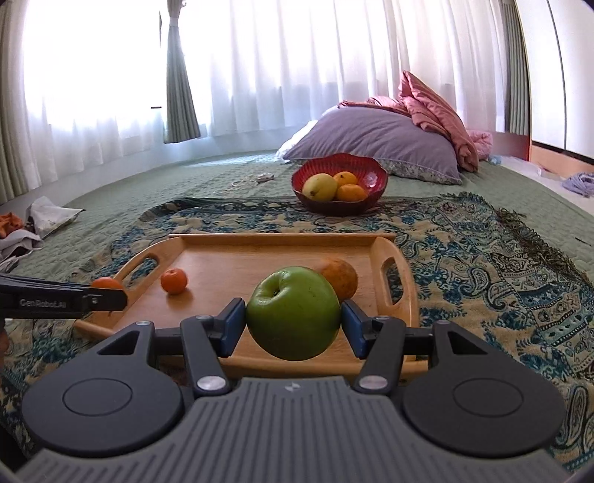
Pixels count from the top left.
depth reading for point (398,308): 25 centimetres
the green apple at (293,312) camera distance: 12 centimetres
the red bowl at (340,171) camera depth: 67 centimetres
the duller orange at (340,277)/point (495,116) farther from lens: point (495,116)
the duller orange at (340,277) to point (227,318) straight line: 18 centimetres
